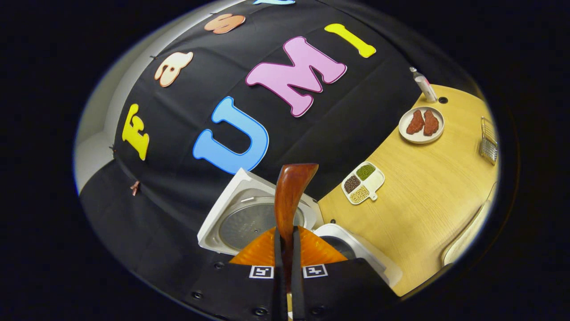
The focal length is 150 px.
Question: Depth of point <374, 197> from the viewer?
Answer: About 38.1 cm.

Question: Depth of point <287, 169> from the viewer?
Answer: About 10.7 cm.

Question: Depth of point <273, 100> from the viewer?
Answer: About 50.8 cm.

Question: Depth of point <211, 189> from the viewer?
Answer: About 65.4 cm.

Question: Depth of point <401, 131> from the viewer?
Answer: About 40.5 cm.

Question: Depth of point <198, 122> from the viewer?
Answer: About 51.1 cm.

Question: What is the depth value of point <343, 220>?
Answer: It's roughly 44.8 cm from the lens.

Question: What's the length of the vector from point <211, 189> to point <343, 220>?
Answer: It's about 62.8 cm.

